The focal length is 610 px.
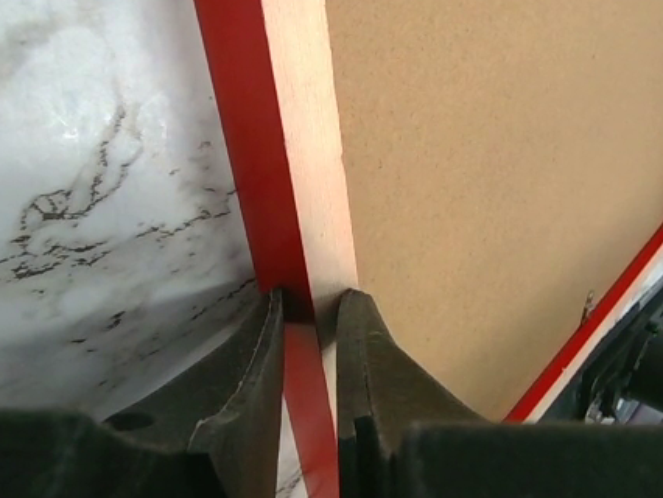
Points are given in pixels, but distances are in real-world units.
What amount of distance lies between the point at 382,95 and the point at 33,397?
0.102m

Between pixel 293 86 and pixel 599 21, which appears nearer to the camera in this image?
pixel 293 86

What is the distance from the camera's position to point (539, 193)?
0.248m

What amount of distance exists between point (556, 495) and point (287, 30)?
97 millimetres

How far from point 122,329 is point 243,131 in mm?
49

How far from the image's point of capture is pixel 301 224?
5.13 inches

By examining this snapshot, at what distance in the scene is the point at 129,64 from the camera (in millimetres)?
110

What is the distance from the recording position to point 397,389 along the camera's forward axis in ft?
0.287

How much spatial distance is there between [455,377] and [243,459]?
0.181 metres

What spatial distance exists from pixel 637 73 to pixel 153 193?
25.8cm

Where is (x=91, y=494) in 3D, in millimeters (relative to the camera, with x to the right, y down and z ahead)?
(-16, 16, 41)

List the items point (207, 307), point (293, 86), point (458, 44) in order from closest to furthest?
1. point (293, 86)
2. point (207, 307)
3. point (458, 44)

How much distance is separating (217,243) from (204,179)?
16mm

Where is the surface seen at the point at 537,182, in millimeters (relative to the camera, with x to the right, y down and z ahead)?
(83, -27, 243)

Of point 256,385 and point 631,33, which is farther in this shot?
point 631,33

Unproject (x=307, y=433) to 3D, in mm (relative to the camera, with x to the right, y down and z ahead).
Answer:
(-7, 53, 177)

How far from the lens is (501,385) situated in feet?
0.964

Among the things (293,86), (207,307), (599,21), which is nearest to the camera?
(293,86)

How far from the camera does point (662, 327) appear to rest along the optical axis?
1.753 feet

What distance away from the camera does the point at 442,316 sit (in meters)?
0.219

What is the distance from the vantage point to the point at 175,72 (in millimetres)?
117

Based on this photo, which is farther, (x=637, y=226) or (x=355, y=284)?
(x=637, y=226)

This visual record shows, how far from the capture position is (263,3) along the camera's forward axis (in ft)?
0.345
